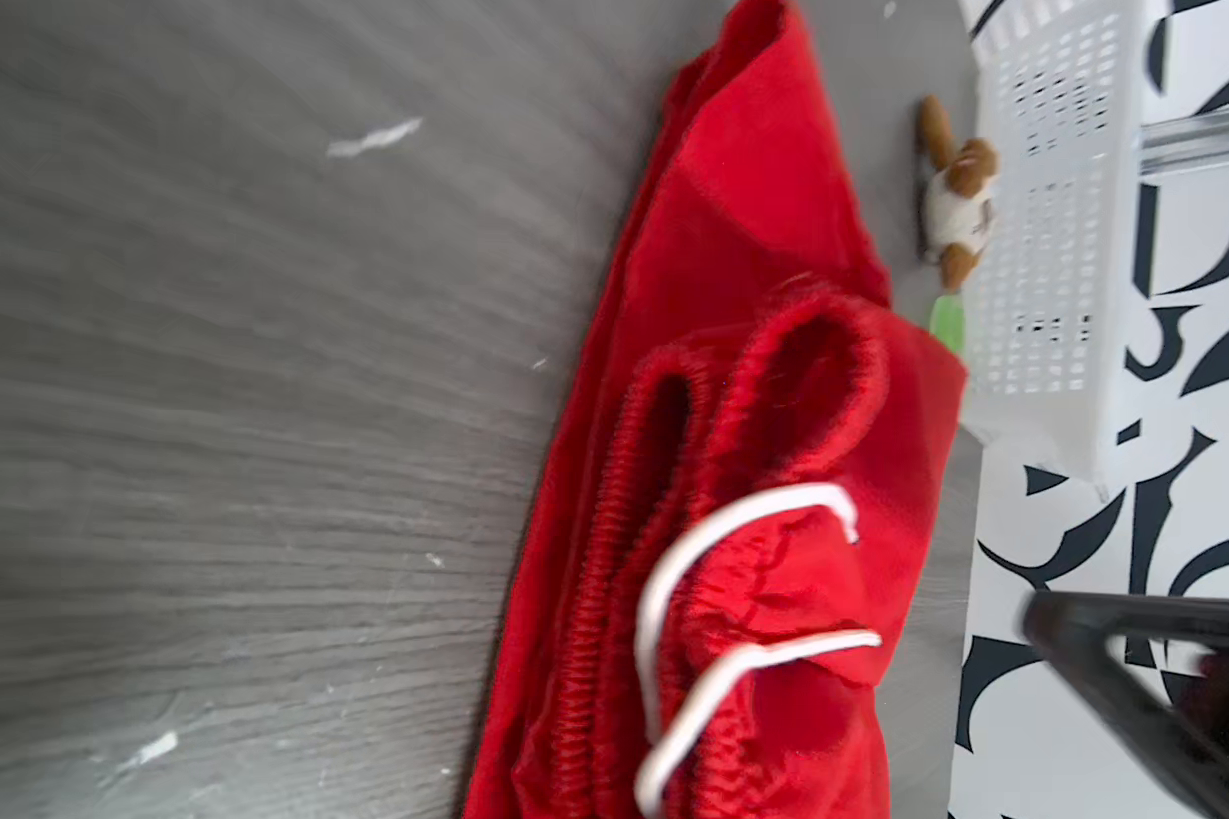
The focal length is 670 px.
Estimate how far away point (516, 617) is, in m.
0.177
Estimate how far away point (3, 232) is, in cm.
9.6
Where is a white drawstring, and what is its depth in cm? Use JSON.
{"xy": [674, 742], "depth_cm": 15.1}
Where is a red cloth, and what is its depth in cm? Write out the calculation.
Position in the image: (727, 339)
Edges: (526, 541), (902, 627)
Apparent size = sqrt((902 - 526)**2 + (627 - 541)**2) = 386 px
Actual size ~ 11.3 cm
Depth = focal length * actual size / apparent size = 670 * 11.3 / 386 = 19.6 cm
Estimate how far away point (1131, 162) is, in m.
0.459
